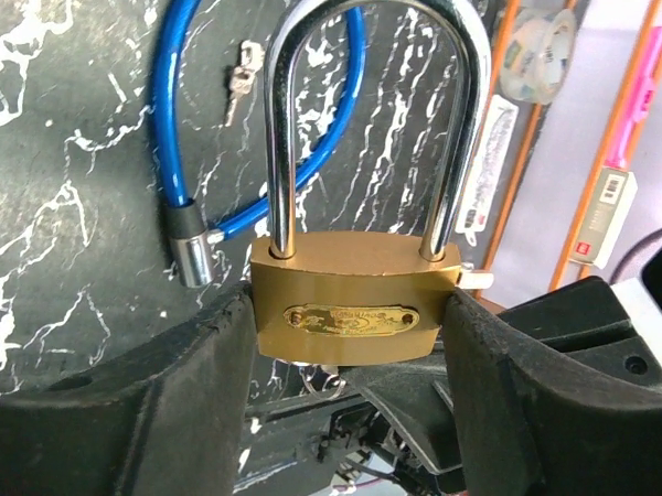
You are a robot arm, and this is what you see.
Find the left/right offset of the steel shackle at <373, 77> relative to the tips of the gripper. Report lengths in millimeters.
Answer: Best guess: 17 mm right.
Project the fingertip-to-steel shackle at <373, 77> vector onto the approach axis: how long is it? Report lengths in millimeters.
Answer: I'd say 305 mm.
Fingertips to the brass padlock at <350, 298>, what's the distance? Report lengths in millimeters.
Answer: Something like 19 mm.
